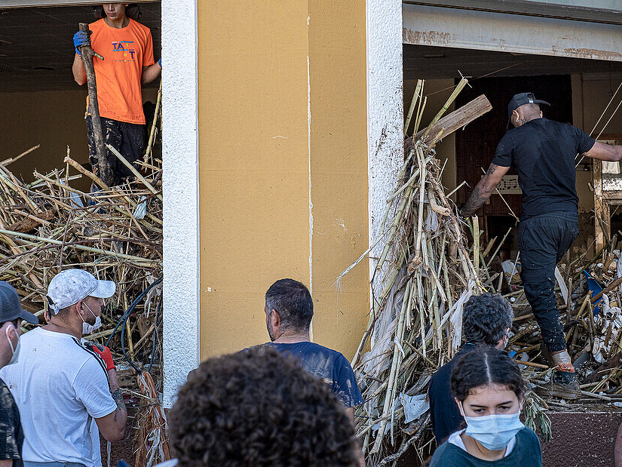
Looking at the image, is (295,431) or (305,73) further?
(305,73)

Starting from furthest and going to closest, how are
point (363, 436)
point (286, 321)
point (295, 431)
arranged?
point (363, 436)
point (286, 321)
point (295, 431)

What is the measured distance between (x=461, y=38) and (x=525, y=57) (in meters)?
2.49

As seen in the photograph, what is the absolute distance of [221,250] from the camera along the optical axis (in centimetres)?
420

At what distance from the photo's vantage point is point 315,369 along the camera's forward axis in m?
3.17

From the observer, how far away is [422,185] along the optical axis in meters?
4.27

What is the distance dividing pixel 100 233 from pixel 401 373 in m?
2.12

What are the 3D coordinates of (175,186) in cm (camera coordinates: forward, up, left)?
(424, 27, 78)

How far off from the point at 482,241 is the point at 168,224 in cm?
513

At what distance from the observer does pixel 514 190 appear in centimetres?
941

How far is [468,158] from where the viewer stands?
937 centimetres

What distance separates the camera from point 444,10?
16.4 ft

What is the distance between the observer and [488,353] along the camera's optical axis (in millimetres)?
2651

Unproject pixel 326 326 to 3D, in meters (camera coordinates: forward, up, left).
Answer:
(4.17, -0.52, -0.08)

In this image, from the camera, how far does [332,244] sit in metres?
4.19

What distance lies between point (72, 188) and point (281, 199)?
1.71 meters

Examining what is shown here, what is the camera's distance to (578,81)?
9086 mm

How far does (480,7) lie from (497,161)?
1.04 metres

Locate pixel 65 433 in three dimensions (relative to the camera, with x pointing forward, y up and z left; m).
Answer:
(3.08, -0.85, 1.04)

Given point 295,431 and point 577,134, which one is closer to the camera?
point 295,431

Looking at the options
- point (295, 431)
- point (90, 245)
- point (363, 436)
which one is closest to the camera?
point (295, 431)

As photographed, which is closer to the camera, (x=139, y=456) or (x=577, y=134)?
(x=139, y=456)

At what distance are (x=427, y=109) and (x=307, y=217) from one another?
5.86 meters
